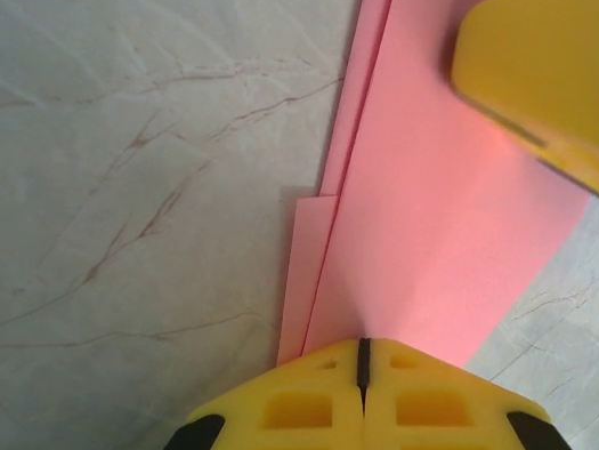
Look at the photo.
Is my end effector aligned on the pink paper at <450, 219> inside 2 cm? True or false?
false
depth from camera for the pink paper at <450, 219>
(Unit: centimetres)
10.1
